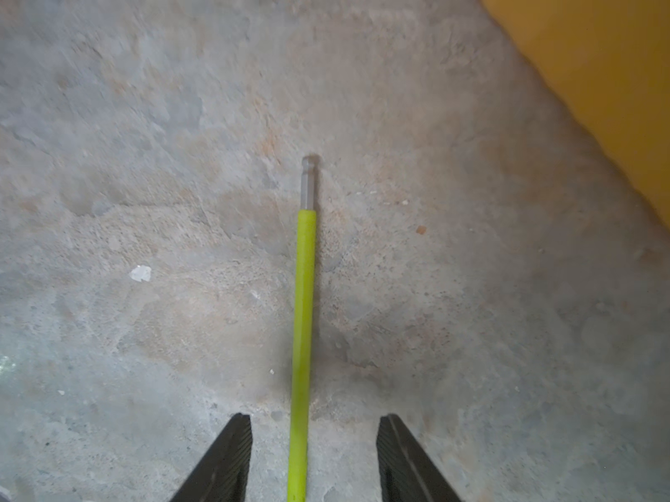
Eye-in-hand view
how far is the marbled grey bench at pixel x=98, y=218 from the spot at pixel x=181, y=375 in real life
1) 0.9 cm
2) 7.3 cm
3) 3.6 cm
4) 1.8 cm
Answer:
2
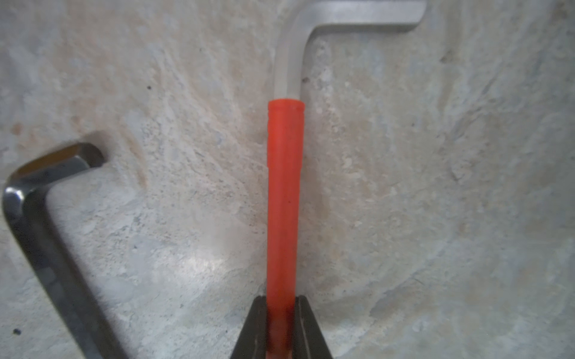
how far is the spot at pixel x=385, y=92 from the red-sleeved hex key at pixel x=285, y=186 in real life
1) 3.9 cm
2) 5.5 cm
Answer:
2
